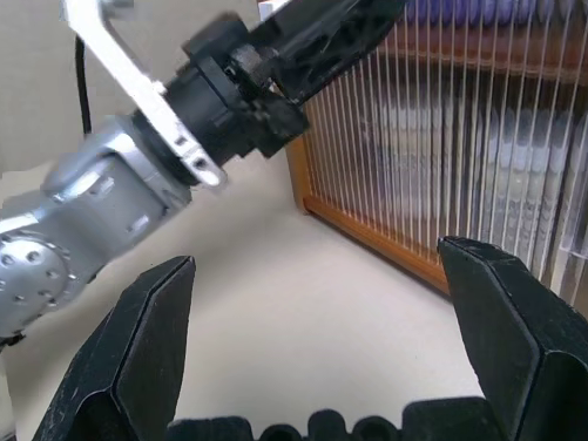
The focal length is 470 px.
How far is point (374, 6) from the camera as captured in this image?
18.3cm

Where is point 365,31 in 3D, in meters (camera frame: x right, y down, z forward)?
(0.029, -0.076, 0.188)

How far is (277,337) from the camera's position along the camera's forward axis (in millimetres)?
293

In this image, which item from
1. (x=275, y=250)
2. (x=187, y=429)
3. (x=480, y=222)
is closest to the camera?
(x=187, y=429)

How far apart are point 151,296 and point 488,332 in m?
0.062

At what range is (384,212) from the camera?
31.8 centimetres

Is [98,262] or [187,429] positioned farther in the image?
[98,262]

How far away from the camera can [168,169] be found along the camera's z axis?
0.646ft

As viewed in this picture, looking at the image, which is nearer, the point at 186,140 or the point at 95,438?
the point at 95,438

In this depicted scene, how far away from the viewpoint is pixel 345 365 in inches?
10.59

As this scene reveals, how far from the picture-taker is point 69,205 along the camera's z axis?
18.6 centimetres

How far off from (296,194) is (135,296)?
12.82 inches

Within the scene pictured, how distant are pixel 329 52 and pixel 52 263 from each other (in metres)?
0.146

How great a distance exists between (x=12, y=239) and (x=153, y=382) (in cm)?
14.3

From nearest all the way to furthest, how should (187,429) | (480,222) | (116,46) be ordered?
(187,429), (116,46), (480,222)

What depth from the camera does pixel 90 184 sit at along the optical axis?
18.5 cm

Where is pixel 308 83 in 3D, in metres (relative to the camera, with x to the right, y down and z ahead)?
(0.006, -0.057, 0.192)

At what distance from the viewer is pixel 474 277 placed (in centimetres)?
9.2

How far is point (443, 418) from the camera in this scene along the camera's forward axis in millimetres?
63

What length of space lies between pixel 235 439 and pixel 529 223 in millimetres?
188

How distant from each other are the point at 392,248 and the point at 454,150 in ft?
0.345

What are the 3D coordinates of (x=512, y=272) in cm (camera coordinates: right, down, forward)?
(3.9, 1.0, 8.6)

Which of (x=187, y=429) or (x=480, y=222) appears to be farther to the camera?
(x=480, y=222)
